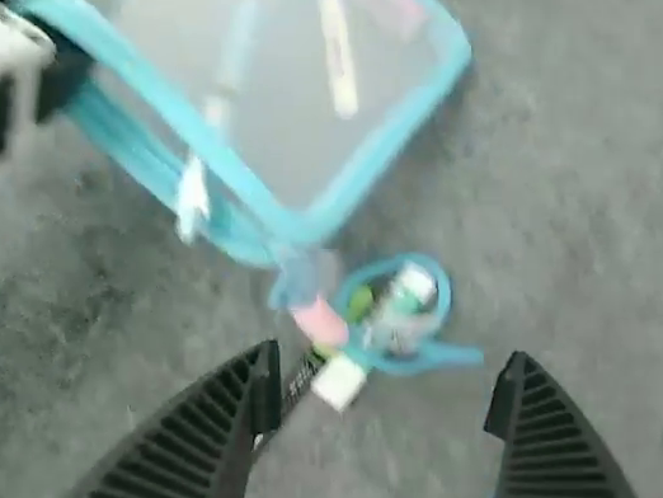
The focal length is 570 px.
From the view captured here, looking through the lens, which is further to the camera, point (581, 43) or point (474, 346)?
point (581, 43)

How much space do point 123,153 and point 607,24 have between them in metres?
0.301

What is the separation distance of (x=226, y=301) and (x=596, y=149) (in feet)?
0.741

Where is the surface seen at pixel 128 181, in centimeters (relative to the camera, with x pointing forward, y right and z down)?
(28.9, -10.2, -3.4)

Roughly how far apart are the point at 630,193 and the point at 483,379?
14.0 cm

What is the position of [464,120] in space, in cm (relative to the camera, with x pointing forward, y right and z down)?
(32.4, 7.4, -7.2)

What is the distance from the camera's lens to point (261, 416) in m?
0.121

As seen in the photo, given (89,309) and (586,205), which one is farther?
(586,205)

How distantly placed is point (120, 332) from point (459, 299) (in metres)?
0.172

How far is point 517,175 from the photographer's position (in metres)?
0.321

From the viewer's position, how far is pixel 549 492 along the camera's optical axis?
0.284ft

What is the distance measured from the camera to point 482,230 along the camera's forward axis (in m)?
0.311

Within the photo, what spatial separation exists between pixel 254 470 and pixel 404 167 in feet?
0.570

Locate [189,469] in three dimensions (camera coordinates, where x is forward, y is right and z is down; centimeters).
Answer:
(9.1, -2.3, 3.5)

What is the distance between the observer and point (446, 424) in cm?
28.7

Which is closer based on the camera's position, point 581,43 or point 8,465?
point 8,465

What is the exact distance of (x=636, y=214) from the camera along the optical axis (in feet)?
1.074

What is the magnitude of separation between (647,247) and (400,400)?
167mm

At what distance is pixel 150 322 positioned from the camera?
27.7 cm

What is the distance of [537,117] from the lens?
0.331 metres

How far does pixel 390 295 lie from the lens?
29.5 centimetres
